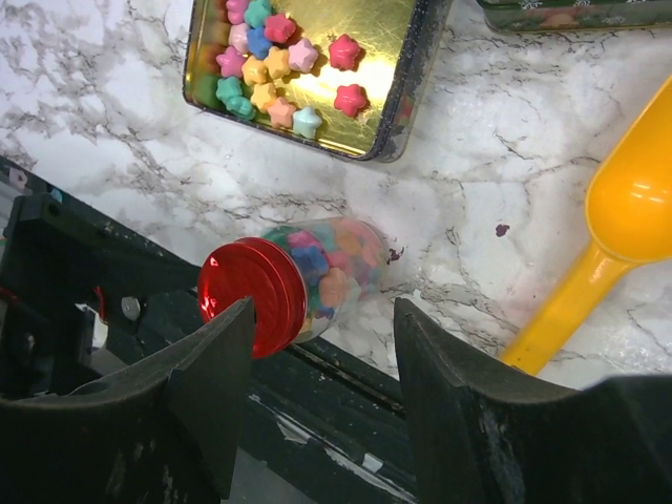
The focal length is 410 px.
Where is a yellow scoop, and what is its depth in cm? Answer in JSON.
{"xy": [628, 198], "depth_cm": 20.9}
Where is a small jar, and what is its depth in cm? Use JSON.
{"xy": [309, 272], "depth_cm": 21.9}
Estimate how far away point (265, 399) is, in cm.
39.2
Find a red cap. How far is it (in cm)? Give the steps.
Pixel: (250, 267)
Edges: (207, 258), (301, 327)
Size in pixels = sqrt((301 - 207)**2 + (327 - 258)**2) = 117 px
True size ~ 6.3 cm
Depth = focal length * true size / size in pixels = 410 * 6.3 / 117 = 22.1 cm
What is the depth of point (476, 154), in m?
0.277
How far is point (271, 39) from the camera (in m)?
0.311
